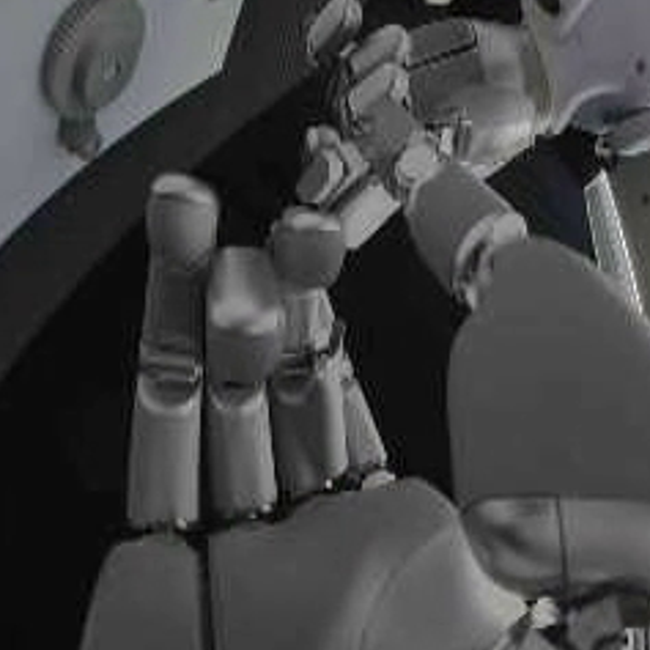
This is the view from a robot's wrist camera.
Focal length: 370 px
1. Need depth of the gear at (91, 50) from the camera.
Looking through the camera, the gear at (91, 50) is about 13.7 cm away.
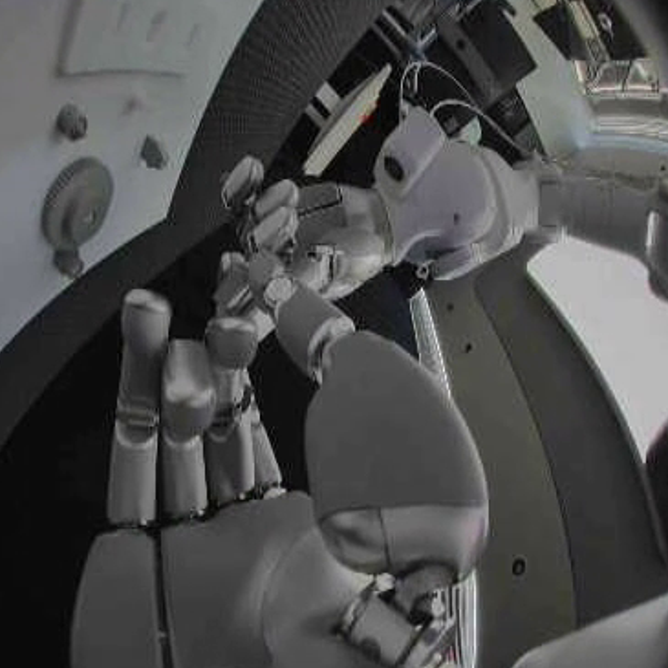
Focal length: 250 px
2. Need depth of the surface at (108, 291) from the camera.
Looking through the camera, the surface at (108, 291) is about 21.9 cm away.
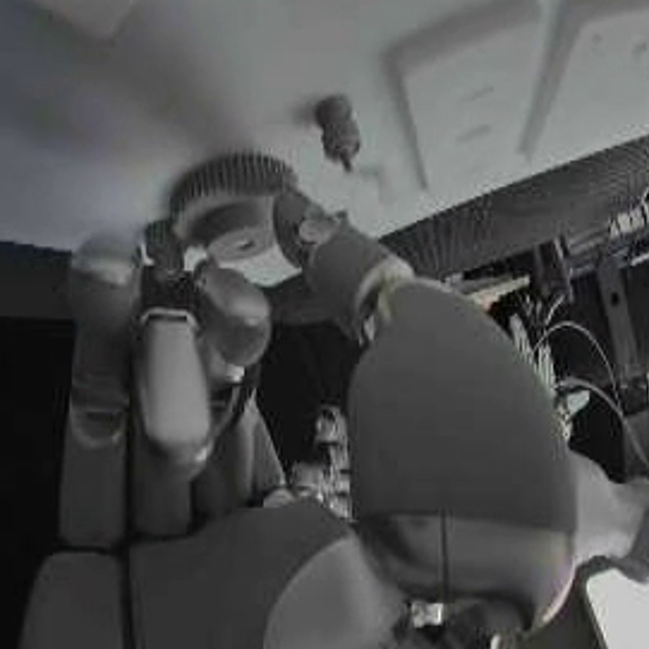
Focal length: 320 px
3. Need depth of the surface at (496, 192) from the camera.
Looking through the camera, the surface at (496, 192) is about 23.7 cm away.
